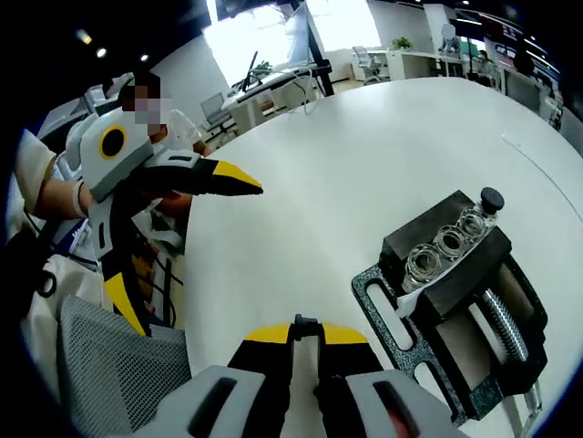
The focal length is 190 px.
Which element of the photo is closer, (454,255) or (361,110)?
(454,255)

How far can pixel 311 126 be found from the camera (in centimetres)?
36.2

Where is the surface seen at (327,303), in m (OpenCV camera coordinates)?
(0.021, 0.057, 0.146)

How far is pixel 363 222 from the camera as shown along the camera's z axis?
0.589ft

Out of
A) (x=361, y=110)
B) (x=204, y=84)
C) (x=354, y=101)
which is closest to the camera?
(x=361, y=110)

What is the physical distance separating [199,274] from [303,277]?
0.452 feet

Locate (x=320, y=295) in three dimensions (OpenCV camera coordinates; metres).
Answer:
(0.016, 0.052, 0.152)

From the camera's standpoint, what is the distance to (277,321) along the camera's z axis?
14.9cm

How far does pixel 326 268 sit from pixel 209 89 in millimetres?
4229

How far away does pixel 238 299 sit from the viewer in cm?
17.5

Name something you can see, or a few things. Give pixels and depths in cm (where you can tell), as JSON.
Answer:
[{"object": "mesh chair", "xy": [109, 364]}, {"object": "small black rubber stopper", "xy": [306, 321], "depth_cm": 12.6}]

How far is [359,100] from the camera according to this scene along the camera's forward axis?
0.396 m

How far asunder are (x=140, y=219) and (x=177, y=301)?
767 millimetres

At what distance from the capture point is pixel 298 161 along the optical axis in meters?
0.287

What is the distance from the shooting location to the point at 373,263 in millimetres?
153

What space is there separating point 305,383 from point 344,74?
4603 mm

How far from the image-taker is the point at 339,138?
0.294 metres

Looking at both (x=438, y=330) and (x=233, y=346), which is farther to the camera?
(x=233, y=346)
